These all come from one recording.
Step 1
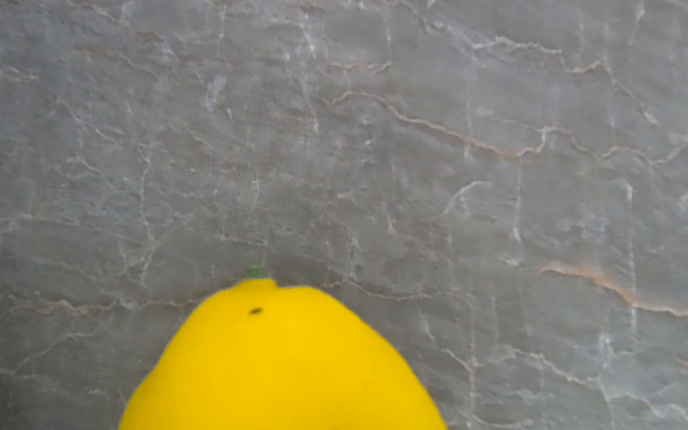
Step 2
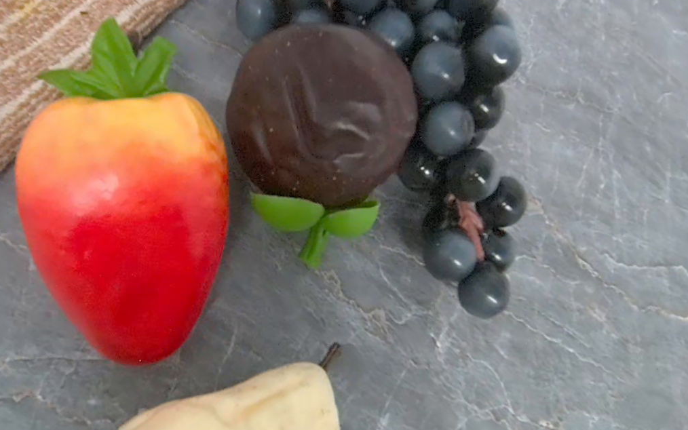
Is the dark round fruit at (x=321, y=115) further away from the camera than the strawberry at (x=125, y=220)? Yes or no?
yes

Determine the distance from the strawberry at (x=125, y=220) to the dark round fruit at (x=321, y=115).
about 2.3 in

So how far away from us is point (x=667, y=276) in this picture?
about 9.8 in

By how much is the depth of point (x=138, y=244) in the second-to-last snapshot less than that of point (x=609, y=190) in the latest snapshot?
5.3 in

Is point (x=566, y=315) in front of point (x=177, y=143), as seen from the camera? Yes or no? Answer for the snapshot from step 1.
no

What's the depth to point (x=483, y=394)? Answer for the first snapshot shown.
about 5.3 in

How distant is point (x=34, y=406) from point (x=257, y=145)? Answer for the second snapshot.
about 4.0 in

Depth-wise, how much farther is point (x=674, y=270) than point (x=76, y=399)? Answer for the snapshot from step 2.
about 4.8 in

